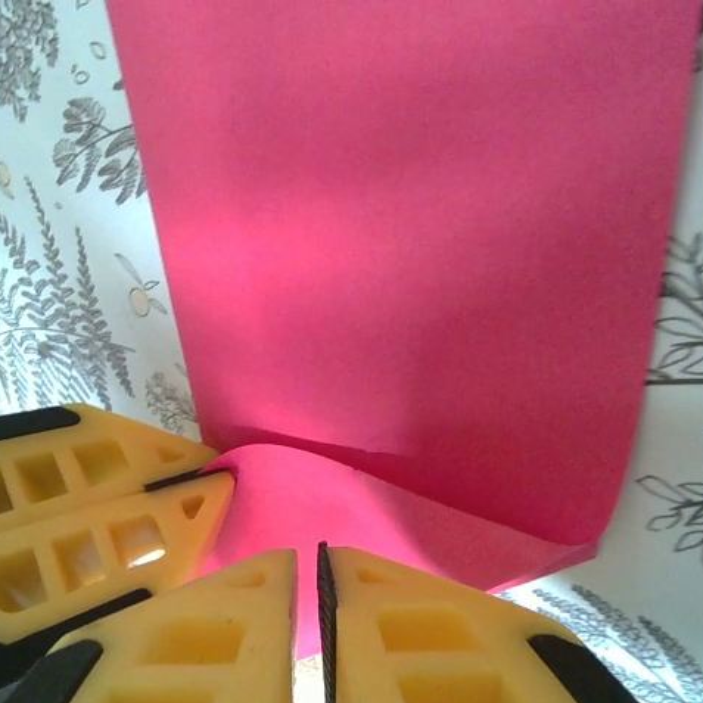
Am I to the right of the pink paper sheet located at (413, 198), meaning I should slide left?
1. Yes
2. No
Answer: 2.
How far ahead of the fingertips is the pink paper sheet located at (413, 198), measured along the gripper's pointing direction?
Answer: 17 millimeters
